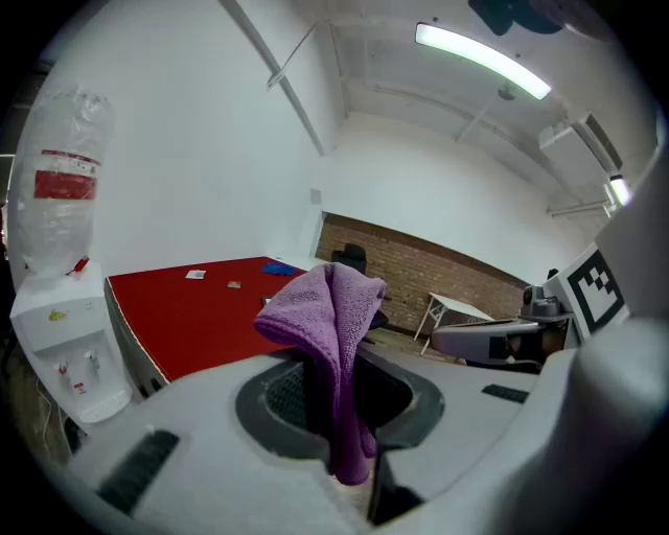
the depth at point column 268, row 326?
8.9 cm
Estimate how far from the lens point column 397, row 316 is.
231.3 cm
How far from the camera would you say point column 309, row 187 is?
189.0 cm
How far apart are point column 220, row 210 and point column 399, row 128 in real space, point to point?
265.5 cm
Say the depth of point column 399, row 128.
184.0 cm
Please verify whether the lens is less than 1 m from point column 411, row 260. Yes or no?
no
